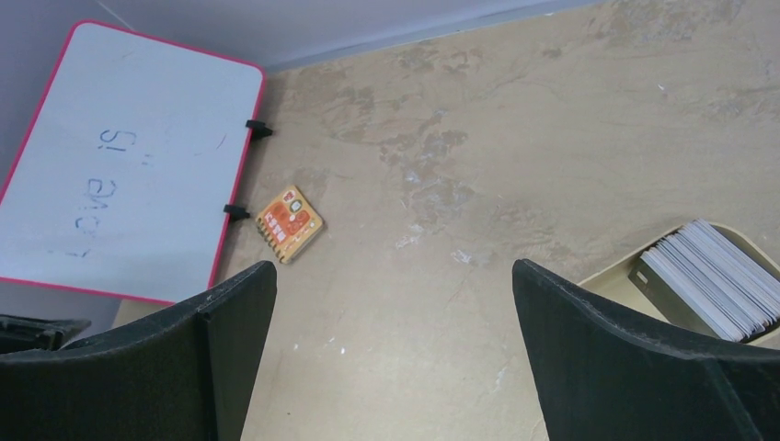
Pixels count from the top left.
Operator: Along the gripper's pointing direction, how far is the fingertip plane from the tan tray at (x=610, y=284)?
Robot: 113 millimetres
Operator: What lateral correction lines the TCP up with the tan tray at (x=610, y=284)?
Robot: right by 206 millimetres
